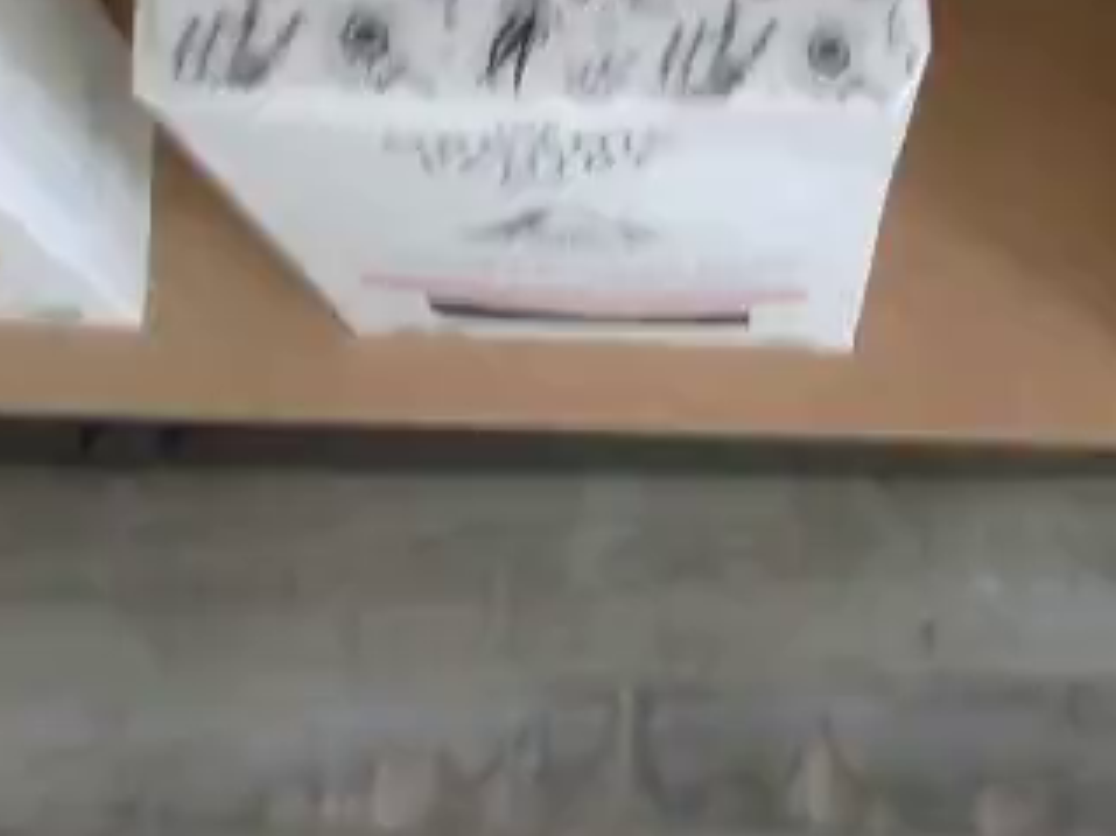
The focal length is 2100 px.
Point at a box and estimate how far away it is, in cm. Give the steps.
Position in the image: (537, 1)
Edges: (143, 7), (929, 36)
Span in the image = sqrt((929 - 143)^2 + (36 - 7)^2) = 787 px
True span: about 12.1 cm
Depth = focal length * true span / span in the image = 2100 * 12.1 / 787 = 32.3 cm
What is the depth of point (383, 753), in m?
0.554
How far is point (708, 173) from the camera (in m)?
0.357
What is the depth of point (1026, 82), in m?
0.511
